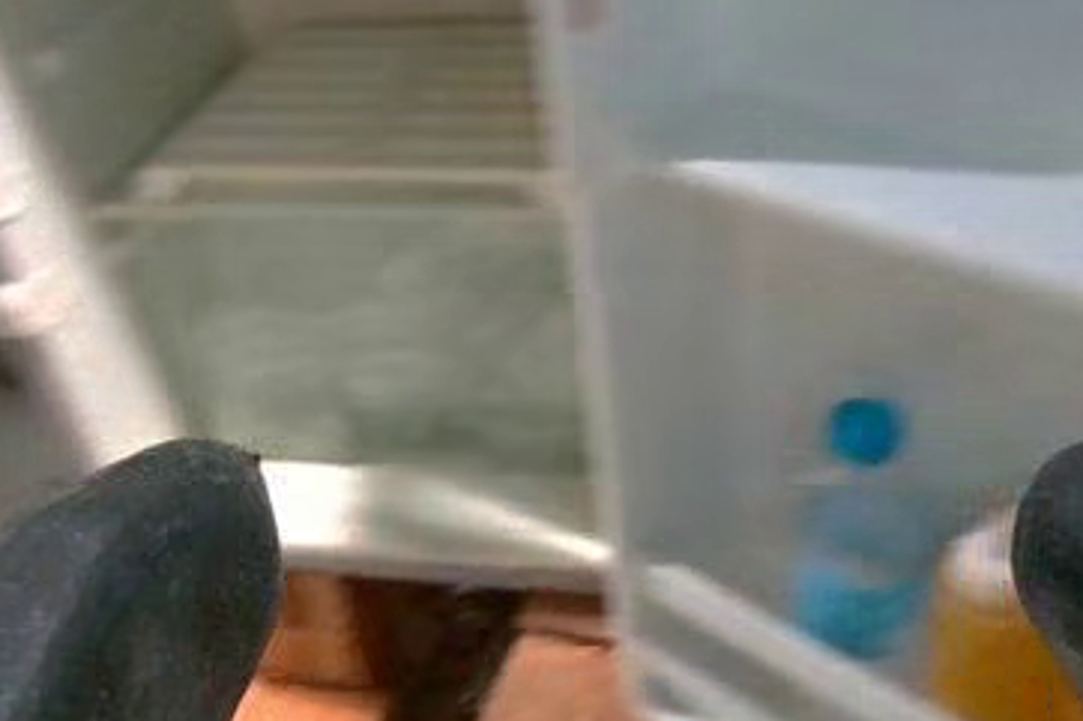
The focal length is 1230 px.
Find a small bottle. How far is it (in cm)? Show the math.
Location: (863, 563)
Opposite edges: (801, 519), (932, 538)
Size in the image = √((932 - 801)² + (538 - 519)²) = 132 px
Actual size ≈ 5.6 cm
Distance = focal length × actual size / size in the image = 1230 × 5.6 / 132 = 52.2 cm
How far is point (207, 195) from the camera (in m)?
0.799
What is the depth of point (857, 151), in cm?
44.0
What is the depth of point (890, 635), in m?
0.543
